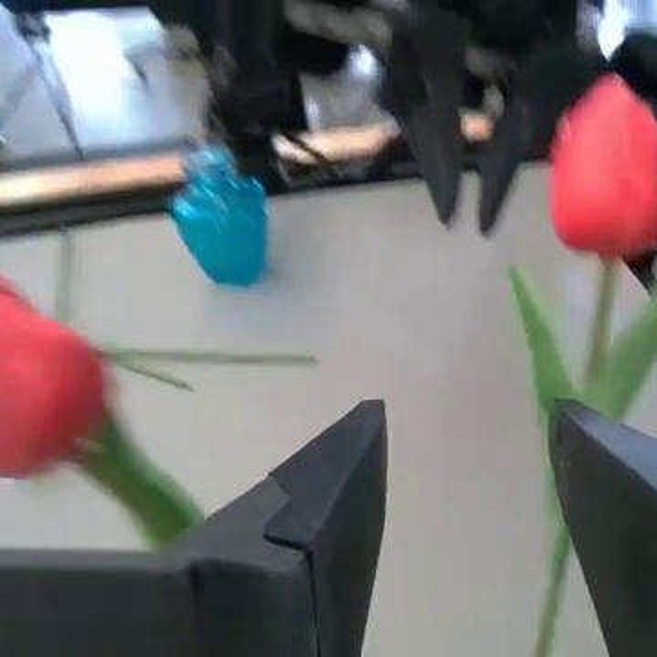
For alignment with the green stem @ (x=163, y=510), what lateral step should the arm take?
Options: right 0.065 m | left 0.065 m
left 0.065 m
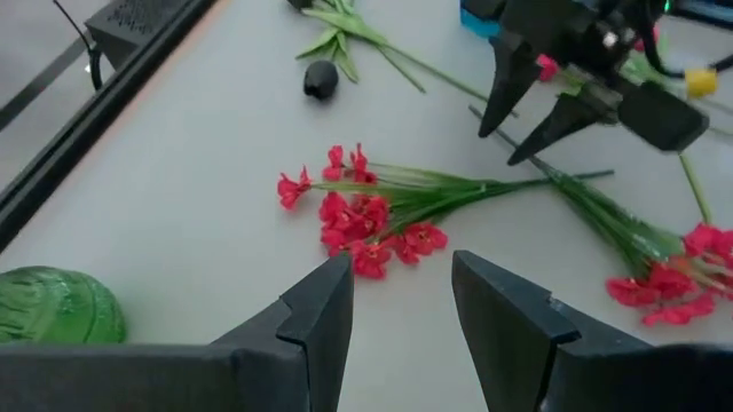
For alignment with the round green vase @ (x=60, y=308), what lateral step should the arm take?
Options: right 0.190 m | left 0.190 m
left 0.190 m
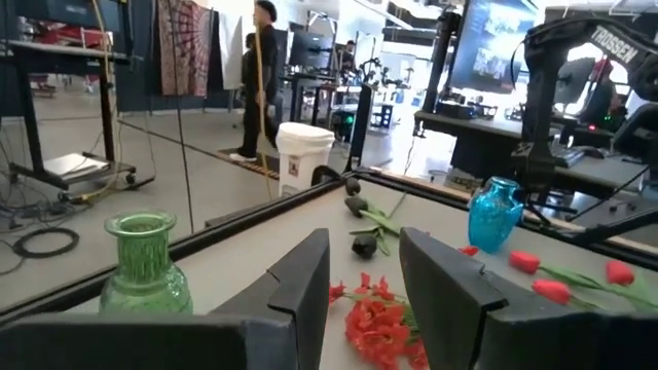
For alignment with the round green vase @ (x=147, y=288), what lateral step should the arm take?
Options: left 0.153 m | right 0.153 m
left 0.153 m
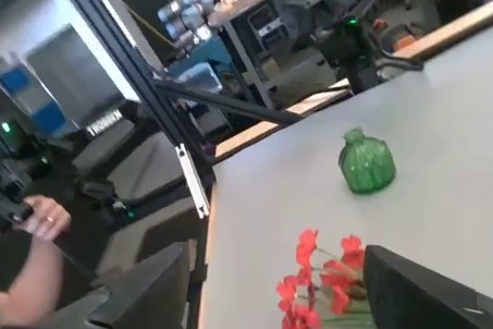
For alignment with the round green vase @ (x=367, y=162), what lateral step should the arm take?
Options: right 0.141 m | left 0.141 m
right 0.141 m
